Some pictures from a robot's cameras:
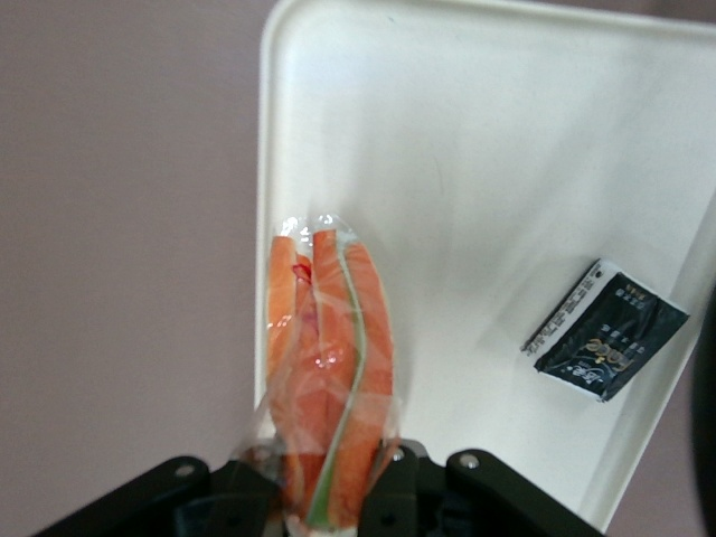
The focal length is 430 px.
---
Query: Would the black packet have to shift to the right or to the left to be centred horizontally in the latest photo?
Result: left
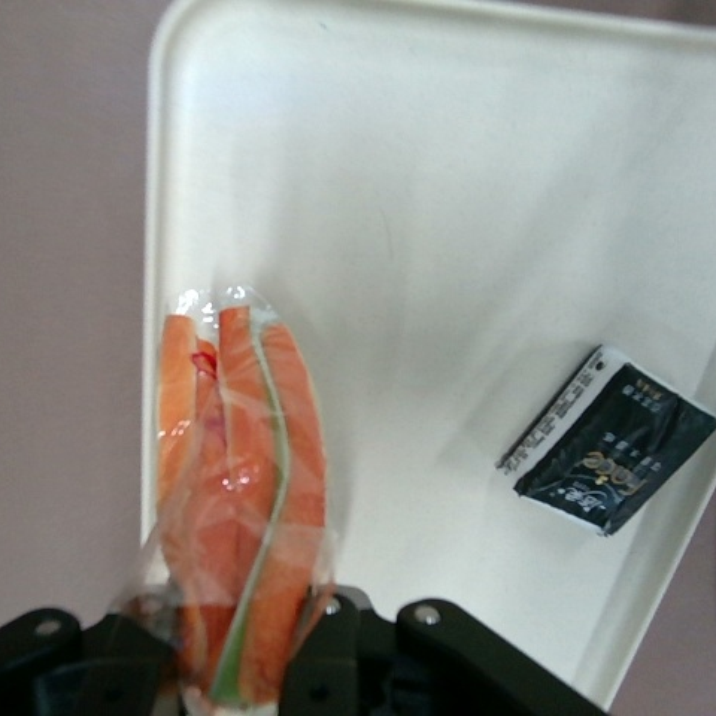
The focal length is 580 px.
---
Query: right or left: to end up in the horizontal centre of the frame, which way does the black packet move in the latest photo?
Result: left
